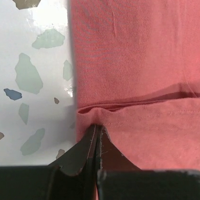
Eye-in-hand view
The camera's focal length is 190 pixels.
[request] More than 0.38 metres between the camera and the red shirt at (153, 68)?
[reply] No.
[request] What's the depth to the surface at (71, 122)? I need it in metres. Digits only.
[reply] 0.147
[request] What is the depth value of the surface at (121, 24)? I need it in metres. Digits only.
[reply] 0.133
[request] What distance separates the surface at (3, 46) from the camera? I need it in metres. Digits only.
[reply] 0.111
